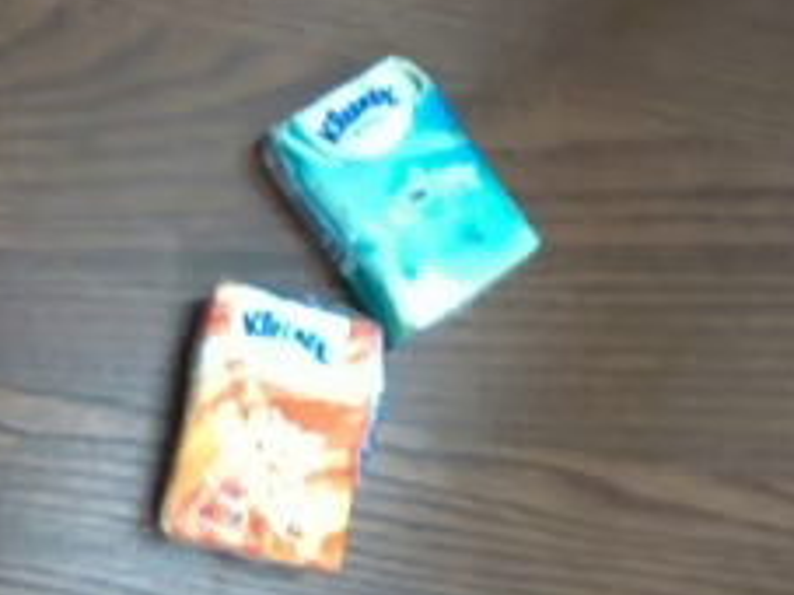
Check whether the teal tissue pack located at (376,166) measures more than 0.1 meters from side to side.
nope

